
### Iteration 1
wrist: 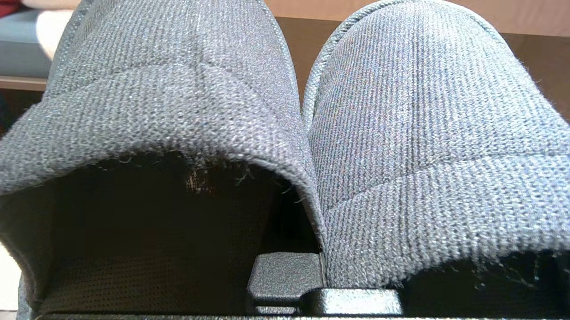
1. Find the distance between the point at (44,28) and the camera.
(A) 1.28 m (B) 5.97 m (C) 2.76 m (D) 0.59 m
(D) 0.59 m

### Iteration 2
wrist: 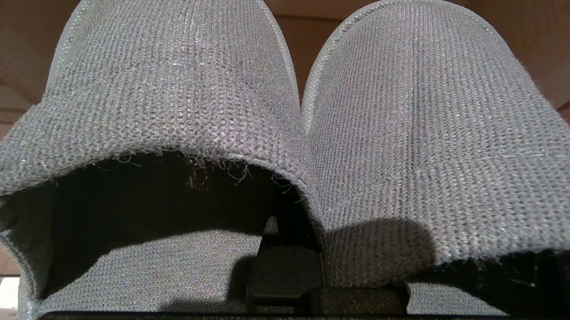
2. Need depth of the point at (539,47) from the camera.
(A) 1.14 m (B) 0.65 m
(B) 0.65 m

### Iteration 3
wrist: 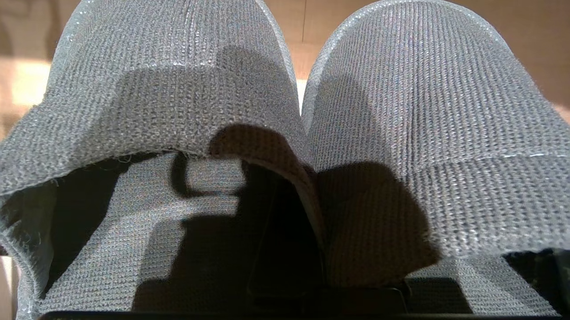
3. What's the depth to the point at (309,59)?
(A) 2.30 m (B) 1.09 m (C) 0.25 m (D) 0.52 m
(D) 0.52 m

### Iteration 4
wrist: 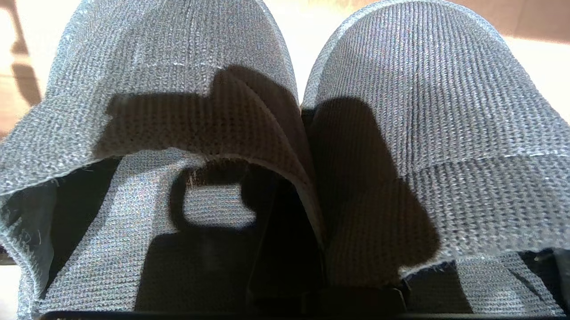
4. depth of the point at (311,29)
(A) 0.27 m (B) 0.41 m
(B) 0.41 m
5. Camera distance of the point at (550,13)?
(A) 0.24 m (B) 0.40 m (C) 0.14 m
(B) 0.40 m

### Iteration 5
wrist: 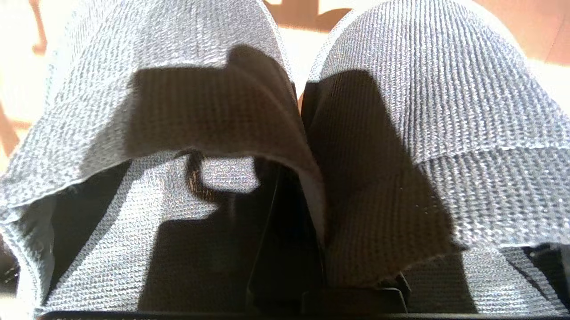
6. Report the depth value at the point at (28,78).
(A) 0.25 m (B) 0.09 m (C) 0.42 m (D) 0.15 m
(C) 0.42 m

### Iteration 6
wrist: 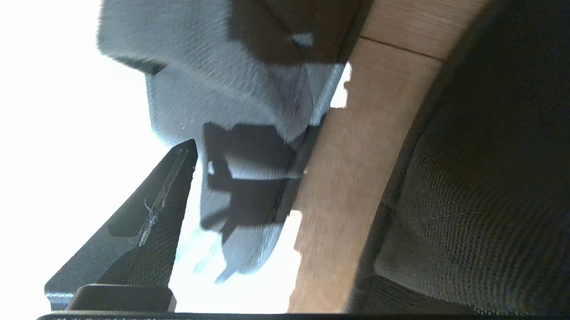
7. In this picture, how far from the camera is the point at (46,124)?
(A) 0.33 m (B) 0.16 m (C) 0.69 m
(B) 0.16 m
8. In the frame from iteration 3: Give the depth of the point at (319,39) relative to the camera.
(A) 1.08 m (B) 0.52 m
(B) 0.52 m
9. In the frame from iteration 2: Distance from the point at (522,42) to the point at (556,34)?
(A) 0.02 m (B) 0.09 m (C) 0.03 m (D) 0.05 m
(B) 0.09 m
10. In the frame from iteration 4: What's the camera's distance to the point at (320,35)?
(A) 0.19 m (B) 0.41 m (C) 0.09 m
(B) 0.41 m
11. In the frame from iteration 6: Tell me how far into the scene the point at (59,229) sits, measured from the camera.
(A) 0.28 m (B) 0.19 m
(B) 0.19 m
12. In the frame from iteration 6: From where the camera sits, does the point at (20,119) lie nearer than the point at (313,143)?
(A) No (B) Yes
(A) No
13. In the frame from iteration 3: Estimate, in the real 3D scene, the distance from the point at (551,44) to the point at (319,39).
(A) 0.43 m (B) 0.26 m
(A) 0.43 m
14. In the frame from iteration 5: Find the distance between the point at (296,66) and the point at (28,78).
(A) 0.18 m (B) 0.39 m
(B) 0.39 m
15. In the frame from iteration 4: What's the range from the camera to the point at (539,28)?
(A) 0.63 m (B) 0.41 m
(B) 0.41 m
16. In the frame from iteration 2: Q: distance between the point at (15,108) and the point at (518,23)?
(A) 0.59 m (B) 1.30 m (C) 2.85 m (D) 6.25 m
(B) 1.30 m
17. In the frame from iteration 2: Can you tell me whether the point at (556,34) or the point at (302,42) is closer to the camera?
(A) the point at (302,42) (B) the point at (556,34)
(B) the point at (556,34)
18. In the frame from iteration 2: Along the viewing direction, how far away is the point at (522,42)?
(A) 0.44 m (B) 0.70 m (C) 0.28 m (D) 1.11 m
(B) 0.70 m
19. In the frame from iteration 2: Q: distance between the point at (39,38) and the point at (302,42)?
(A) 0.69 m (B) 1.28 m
(A) 0.69 m
